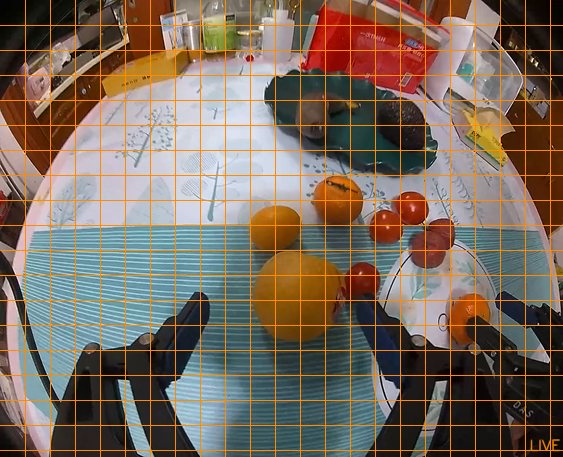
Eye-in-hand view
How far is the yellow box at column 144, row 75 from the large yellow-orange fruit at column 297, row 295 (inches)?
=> 19
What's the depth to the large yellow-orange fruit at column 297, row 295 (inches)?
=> 4
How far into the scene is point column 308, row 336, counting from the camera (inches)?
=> 4
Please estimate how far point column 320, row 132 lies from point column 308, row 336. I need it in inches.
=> 6
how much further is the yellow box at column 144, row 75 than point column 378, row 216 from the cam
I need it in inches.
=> 4
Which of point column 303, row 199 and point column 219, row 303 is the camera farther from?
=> point column 303, row 199
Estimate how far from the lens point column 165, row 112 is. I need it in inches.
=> 9
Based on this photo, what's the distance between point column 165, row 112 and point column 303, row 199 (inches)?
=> 9
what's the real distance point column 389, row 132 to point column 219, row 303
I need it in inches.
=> 10
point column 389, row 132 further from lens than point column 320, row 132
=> Yes.
